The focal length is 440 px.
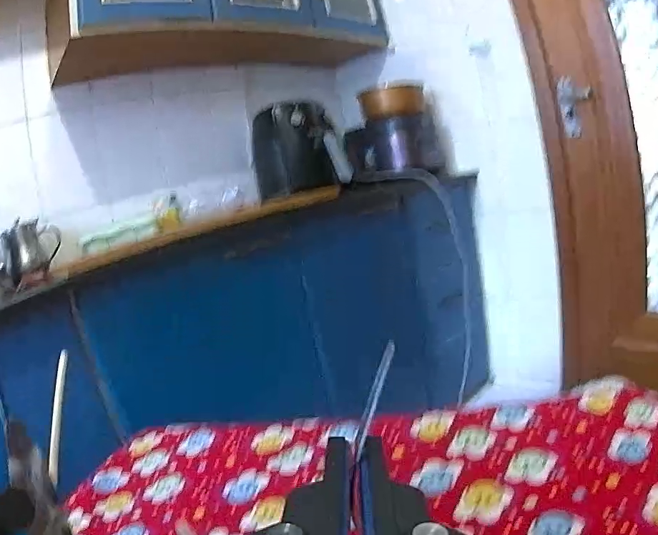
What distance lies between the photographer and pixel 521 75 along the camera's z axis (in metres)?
1.19

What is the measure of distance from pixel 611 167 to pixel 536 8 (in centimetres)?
54.4

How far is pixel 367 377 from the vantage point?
1078 mm

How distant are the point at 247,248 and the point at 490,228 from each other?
912 millimetres

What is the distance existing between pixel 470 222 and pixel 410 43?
27.04 inches

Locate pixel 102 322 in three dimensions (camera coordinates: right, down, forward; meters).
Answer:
(-0.369, 0.078, 0.643)

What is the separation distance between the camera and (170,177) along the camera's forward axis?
48.81 inches

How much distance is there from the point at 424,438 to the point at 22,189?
113.2cm

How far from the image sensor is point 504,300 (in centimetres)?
144.1

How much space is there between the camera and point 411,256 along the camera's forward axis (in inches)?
47.21

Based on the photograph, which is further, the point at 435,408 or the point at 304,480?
the point at 435,408

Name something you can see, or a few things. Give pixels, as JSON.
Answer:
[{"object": "steel fork", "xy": [370, 399]}]

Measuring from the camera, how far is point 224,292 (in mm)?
805

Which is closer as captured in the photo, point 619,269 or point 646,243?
point 646,243

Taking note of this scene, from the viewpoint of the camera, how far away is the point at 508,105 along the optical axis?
1.25 meters

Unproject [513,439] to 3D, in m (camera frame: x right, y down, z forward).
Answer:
(0.152, 0.138, 0.318)

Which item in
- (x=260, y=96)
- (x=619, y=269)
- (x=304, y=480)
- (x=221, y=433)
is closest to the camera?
(x=304, y=480)

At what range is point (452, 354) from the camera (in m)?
1.35
